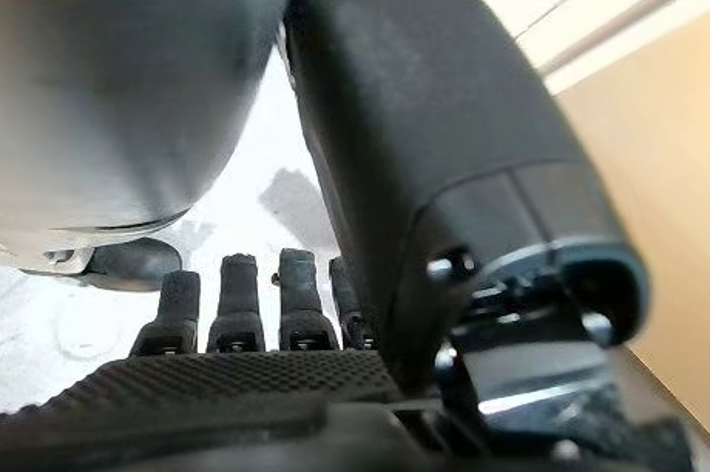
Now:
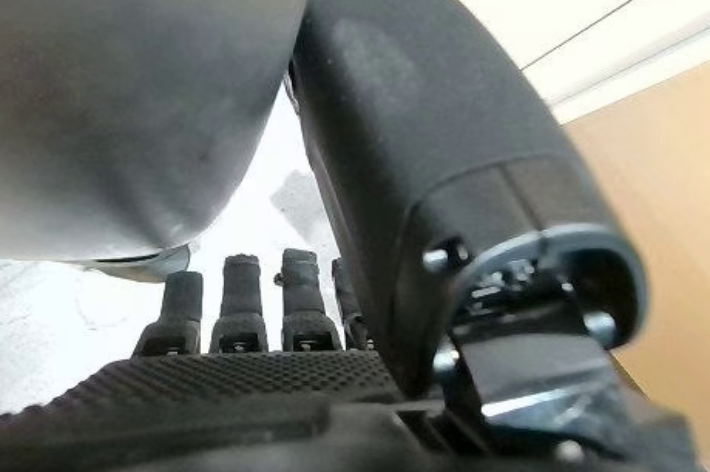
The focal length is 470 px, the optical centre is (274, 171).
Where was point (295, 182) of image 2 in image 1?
[284, 180]
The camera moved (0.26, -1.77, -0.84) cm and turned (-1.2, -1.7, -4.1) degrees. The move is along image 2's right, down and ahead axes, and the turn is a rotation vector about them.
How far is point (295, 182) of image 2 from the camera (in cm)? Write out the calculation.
In image 1: (284, 180)
Lens distortion: small
Corrected for the turn = (284, 180) rotated by (1.2, 1.7, 4.1) degrees = (298, 171)
Shift in y = 171 - 182 = -11 px
Pixels from centre = 171 - 171 = 0 px
Depth = (focal length × move down - pixels from centre × move ahead) / shift = (470 × (-1.77) - 0 × (-0.84)) / (-11) = (-831.9 - 0) / (-11) = -831.9 / (-11) = 75.6 cm
